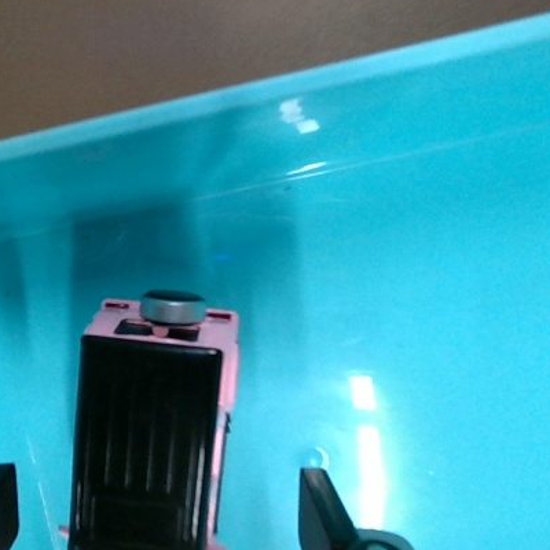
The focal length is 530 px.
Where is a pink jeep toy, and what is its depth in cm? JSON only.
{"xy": [158, 356], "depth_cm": 14.7}
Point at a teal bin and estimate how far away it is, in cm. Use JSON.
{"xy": [409, 216], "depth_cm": 19.5}
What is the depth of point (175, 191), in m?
0.192
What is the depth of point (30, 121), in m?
0.203
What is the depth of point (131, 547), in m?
0.149
